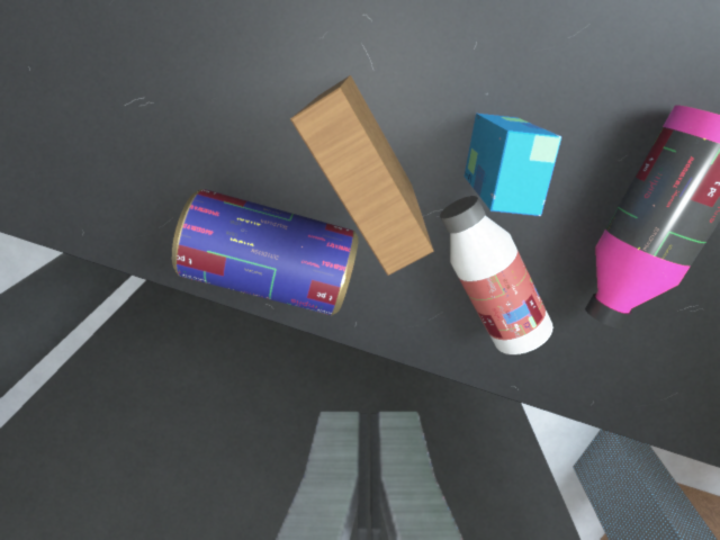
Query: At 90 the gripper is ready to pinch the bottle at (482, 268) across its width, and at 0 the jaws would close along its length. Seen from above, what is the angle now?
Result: 61 deg
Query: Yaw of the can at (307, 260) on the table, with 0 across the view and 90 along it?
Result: 16 deg
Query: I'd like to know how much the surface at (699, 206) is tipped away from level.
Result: 7 deg
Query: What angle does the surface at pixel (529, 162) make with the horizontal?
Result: 0 deg
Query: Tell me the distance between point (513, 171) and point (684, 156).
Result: 126 mm
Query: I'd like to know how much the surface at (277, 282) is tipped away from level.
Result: 11 deg
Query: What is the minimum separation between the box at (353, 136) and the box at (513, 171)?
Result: 40 mm
